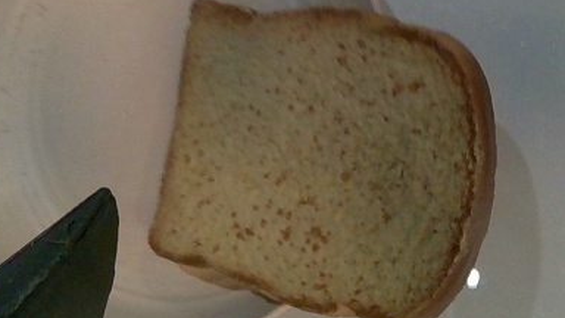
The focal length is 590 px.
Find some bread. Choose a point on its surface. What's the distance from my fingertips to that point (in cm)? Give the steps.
Where the fingertips would meet: pixel (355, 215), depth ≈ 10.0 cm
Bread: pixel (327, 180), depth ≈ 20.5 cm
Ahead = object depth - fingertip depth = 20.5 - 10.0 = 10.5 cm
Right of the fingertips ≈ -0.1 cm
Down from the fingertips ≈ 1.1 cm
Distance = sqrt(ahead^2 + right^2 + down^2) = sqrt(10.5^2 + (-0.1)^2 + 1.1^2) = 10.6 cm
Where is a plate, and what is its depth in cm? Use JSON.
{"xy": [71, 39], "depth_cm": 29.1}
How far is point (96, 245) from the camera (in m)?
0.090
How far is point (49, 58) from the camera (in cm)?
29.2
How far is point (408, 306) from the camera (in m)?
0.181
